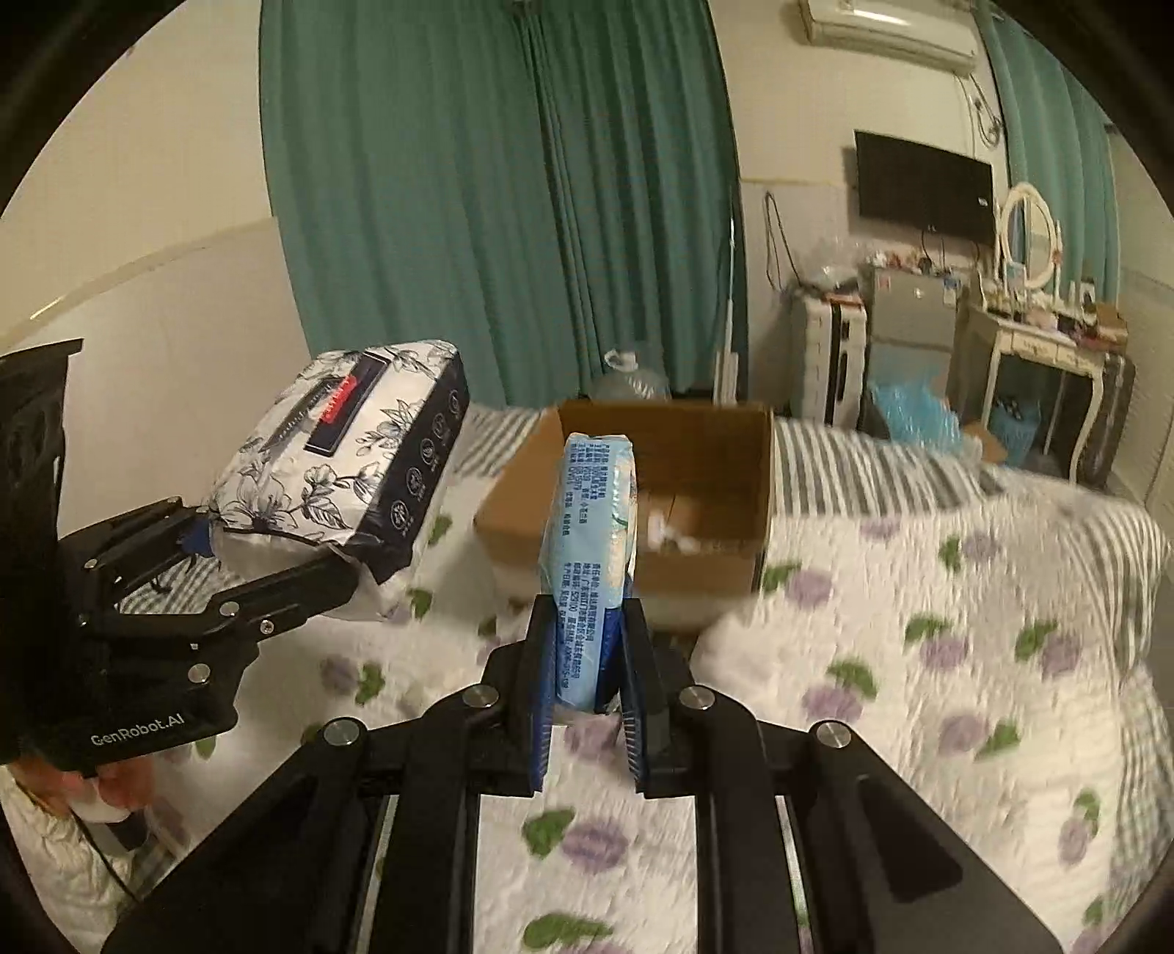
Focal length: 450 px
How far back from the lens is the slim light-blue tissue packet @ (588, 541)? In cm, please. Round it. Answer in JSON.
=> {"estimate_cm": 11}
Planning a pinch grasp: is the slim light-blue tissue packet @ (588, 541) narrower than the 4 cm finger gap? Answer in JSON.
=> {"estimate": true}
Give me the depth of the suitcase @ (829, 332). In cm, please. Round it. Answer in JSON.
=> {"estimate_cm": 145}
